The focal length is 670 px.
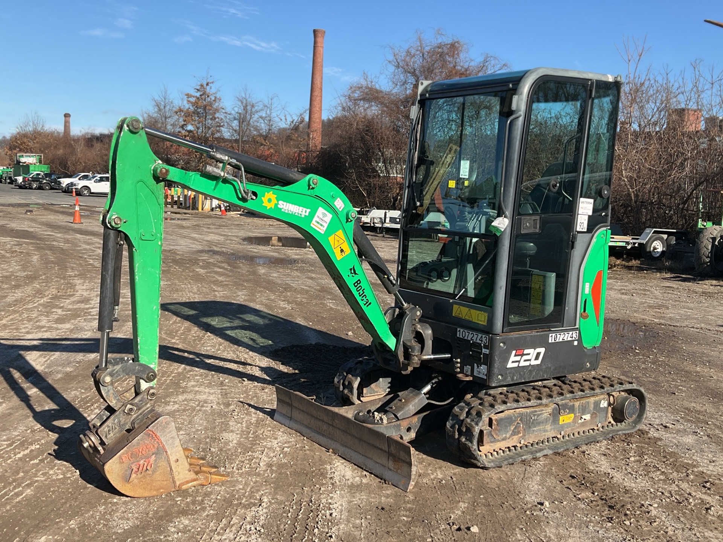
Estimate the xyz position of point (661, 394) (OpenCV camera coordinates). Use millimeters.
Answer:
(3305, 1365, 7348)

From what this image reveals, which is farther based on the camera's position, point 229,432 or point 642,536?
point 229,432

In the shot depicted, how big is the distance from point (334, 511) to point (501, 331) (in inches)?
73.4

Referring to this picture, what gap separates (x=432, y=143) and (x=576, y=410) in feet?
8.45

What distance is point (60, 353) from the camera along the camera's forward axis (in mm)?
7867

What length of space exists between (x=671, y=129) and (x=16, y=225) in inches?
873

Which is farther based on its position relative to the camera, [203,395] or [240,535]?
[203,395]

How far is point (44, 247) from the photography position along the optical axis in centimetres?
1700

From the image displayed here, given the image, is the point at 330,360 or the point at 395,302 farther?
the point at 330,360

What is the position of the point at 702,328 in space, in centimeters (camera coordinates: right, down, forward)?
(554, 94, 1080)

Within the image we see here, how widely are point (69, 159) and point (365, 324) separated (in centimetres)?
7513

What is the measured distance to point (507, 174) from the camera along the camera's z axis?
5.02 meters

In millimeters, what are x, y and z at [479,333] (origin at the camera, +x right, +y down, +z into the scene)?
(931, 490, 5238)

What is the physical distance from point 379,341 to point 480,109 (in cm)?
205

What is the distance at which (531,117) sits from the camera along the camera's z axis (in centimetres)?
506

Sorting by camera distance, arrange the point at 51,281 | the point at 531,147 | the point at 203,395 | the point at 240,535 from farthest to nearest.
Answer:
the point at 51,281 → the point at 203,395 → the point at 531,147 → the point at 240,535

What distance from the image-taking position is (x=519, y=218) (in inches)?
201

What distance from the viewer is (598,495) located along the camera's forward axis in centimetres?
481

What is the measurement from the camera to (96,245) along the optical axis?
59.2 ft

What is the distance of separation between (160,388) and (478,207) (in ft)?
12.2

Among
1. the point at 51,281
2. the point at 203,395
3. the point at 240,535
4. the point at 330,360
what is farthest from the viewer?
the point at 51,281

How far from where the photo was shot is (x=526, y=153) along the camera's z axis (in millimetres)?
5070

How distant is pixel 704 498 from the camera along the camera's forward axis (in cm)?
484
